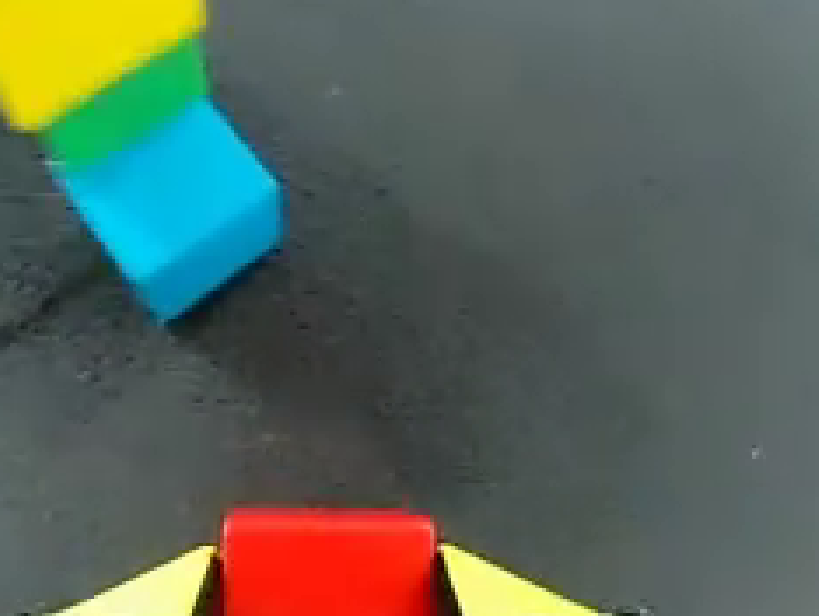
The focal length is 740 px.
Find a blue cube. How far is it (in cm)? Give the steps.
Position in the image: (187, 208)
Edges: (105, 250), (247, 147)
Span in the image = sqrt((247 - 105)**2 + (250 - 147)**2) = 175 px
True span ~ 3.1 cm
Distance from the camera = focal length * true span / span in the image = 740 * 3.1 / 175 = 13.1 cm
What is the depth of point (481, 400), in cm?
15.1
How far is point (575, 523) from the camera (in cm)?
14.5
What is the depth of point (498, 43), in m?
0.177
